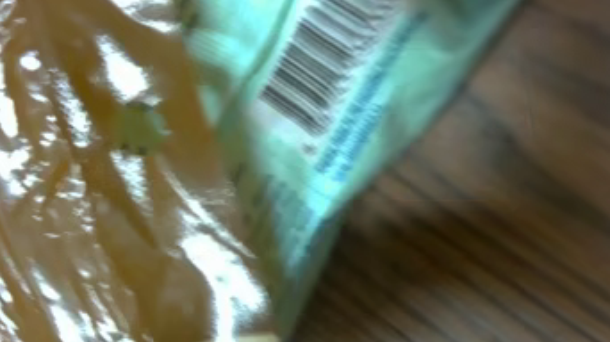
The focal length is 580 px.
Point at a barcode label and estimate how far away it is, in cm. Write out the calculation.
Position in the image: (350, 11)
Edge pixels: (297, 28), (360, 64)
Span in the image = sqrt((360 - 297)**2 + (64 - 28)**2) = 73 px
Physical span ~ 1.0 cm
Depth = focal length * physical span / span in the image = 580 * 1.0 / 73 = 7.9 cm
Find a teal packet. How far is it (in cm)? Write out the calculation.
Position in the image: (337, 48)
Edge pixels: (216, 127), (495, 35)
Span in the image = sqrt((495 - 216)**2 + (127 - 35)**2) = 294 px
Physical span ~ 4.4 cm
Depth = focal length * physical span / span in the image = 580 * 4.4 / 294 = 8.7 cm
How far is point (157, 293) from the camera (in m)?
0.10
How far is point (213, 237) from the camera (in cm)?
9.7
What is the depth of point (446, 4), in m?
0.09
